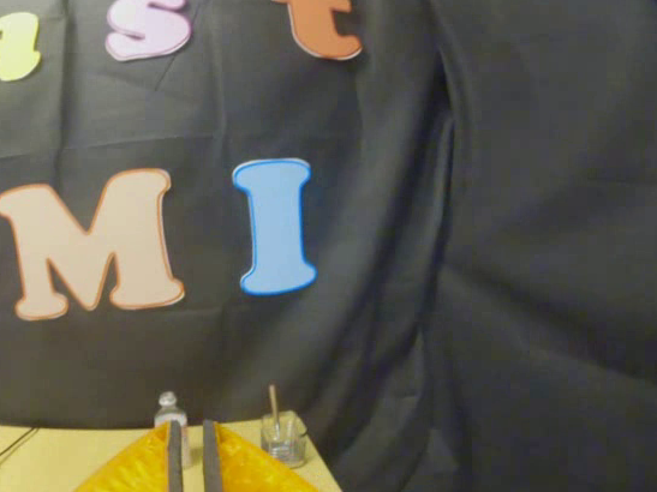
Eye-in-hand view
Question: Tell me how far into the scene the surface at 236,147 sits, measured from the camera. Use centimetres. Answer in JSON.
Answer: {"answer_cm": 75.8}

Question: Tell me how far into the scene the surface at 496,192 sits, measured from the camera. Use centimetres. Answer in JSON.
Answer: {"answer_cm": 80.1}

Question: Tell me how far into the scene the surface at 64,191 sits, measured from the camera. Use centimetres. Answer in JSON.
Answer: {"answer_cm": 62.3}

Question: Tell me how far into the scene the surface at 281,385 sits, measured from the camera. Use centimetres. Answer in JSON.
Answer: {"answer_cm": 83.5}

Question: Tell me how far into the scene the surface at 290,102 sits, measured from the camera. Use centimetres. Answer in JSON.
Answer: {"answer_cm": 79.6}

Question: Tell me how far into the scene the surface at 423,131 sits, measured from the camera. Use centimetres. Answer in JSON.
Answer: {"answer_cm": 88.6}

